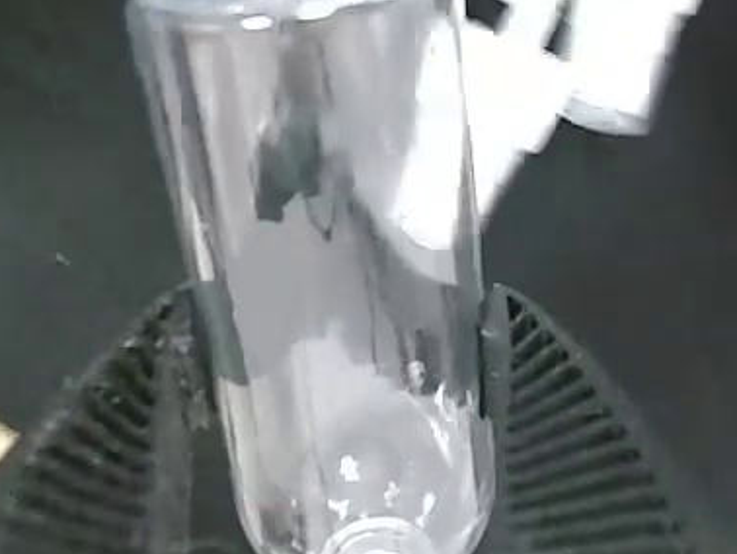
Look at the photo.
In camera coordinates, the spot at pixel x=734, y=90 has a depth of 19.4 cm.
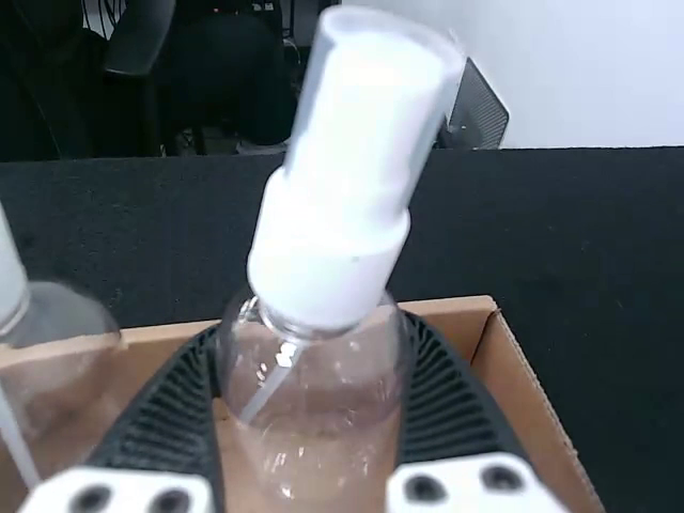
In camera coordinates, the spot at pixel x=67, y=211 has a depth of 23.0 cm.
